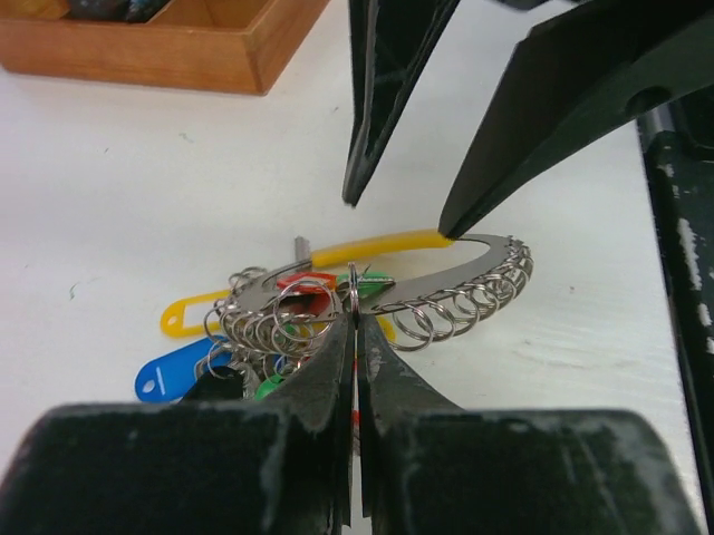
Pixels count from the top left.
point column 335, row 249 depth (from camera) (centimetres)	23.5
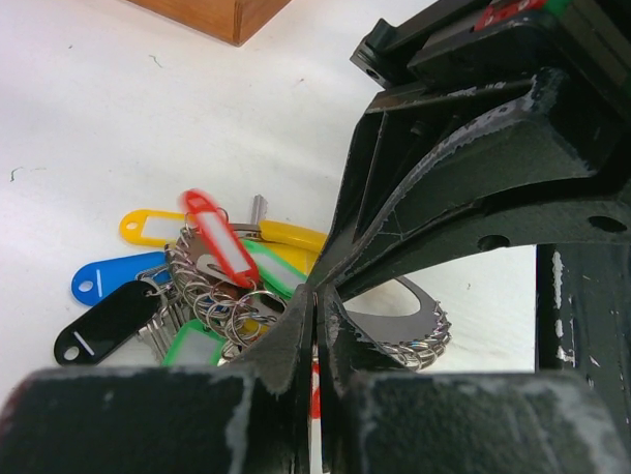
point column 623, row 274 depth (from camera) (centimetres)	27.1
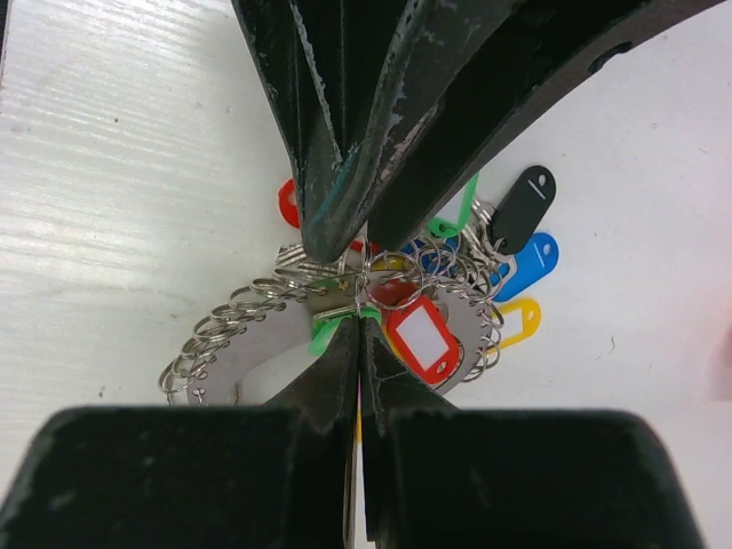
point column 502, row 121 depth (from camera) (centimetres)	10.0
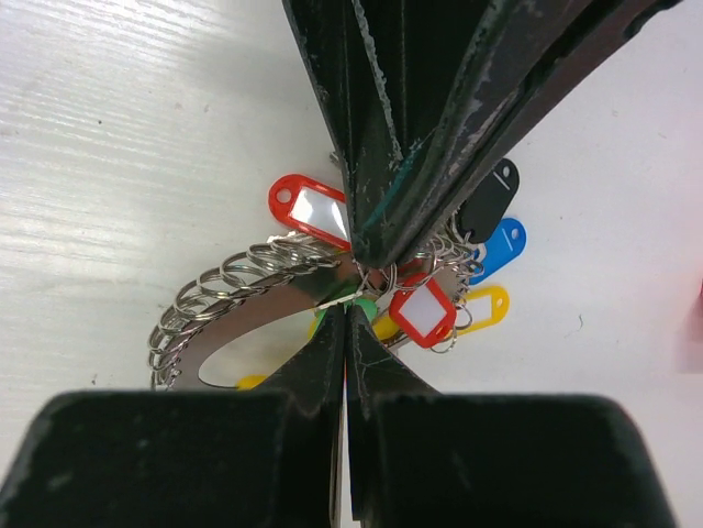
point column 90, row 98 depth (from camera) (centimetres)	15.1
